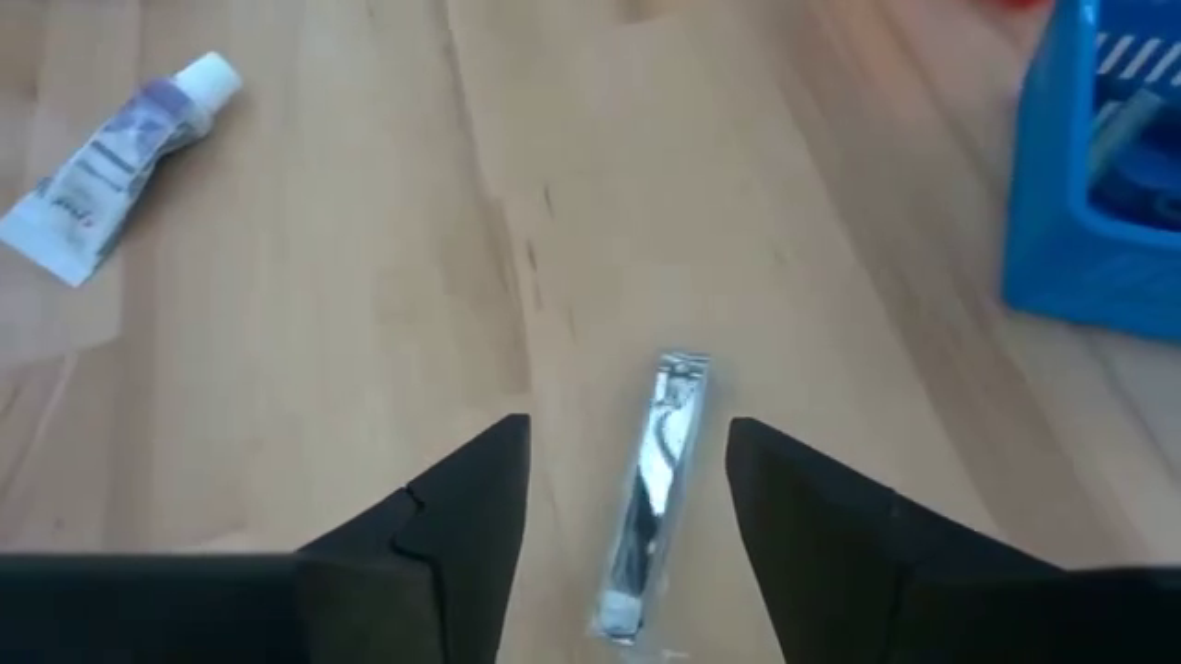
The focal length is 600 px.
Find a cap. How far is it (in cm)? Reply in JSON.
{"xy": [207, 80], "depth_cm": 22.9}
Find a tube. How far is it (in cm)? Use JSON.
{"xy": [63, 222], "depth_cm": 21.7}
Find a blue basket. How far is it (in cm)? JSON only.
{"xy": [1093, 264], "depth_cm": 13.7}
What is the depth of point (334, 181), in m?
0.224
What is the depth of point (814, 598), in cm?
7.5
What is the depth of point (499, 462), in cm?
8.3
